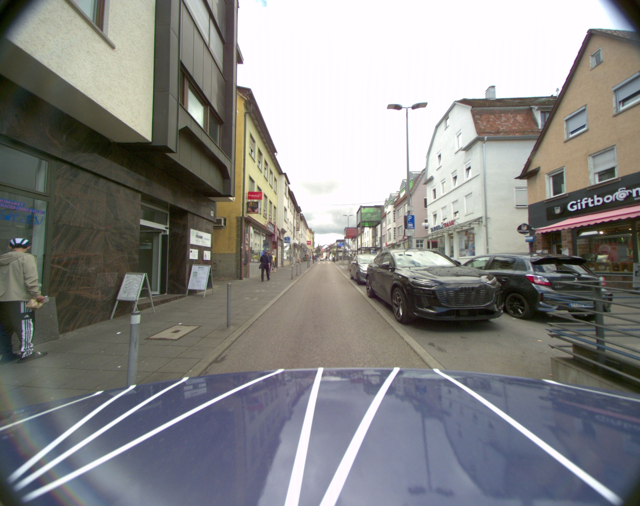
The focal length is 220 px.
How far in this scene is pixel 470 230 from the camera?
19.2m

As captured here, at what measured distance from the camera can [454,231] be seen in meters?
21.3

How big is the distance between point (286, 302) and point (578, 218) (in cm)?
1434

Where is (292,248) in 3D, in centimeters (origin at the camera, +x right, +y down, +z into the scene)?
(-428, -97, 3339)

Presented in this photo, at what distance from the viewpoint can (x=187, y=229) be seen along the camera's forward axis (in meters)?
7.80

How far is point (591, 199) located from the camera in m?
10.4

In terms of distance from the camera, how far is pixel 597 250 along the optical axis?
35.2 feet

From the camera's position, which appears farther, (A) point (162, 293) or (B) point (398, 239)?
(B) point (398, 239)

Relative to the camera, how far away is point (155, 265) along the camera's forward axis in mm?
7571

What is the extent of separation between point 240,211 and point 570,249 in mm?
17150

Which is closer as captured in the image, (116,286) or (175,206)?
(116,286)

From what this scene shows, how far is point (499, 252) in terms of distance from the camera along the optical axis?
1717cm

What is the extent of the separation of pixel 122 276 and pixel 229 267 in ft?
23.4

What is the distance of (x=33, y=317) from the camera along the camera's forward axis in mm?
3110

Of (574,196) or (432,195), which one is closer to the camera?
(574,196)

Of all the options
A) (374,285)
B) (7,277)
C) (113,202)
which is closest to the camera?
(7,277)

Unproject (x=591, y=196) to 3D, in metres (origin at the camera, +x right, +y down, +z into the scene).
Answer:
(12.45, -2.71, 10.36)

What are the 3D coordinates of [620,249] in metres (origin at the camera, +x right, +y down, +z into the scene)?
(13.15, -0.25, 9.89)

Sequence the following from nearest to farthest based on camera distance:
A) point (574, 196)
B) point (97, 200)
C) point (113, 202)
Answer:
point (97, 200)
point (113, 202)
point (574, 196)

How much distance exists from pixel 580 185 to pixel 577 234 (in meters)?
2.38

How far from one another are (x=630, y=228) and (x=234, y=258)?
17794 millimetres

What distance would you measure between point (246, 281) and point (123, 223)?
26.4 ft

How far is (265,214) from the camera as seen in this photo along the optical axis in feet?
58.5
